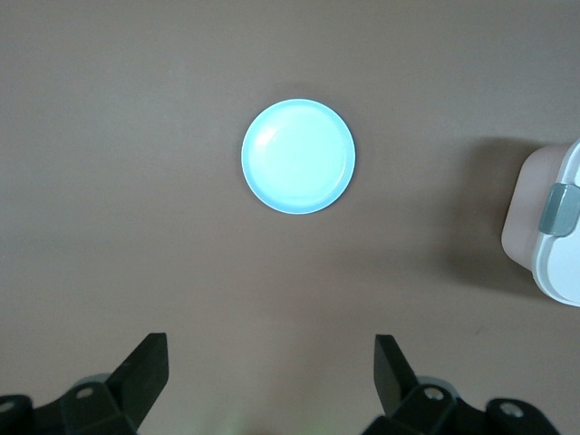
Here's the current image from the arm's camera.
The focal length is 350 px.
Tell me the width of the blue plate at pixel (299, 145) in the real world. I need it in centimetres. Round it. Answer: 19 centimeters
